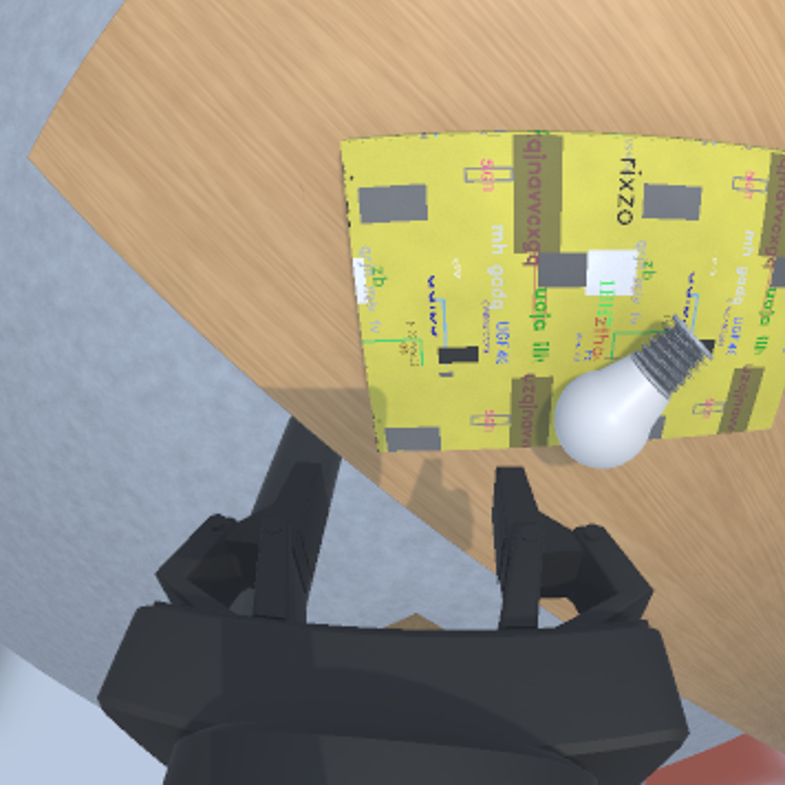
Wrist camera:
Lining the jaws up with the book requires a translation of 6.2 centimetres to the right and 3.3 centimetres up.
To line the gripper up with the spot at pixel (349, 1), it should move 2.7 centimetres to the left and 14.5 centimetres up.
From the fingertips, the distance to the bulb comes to 10.0 centimetres.
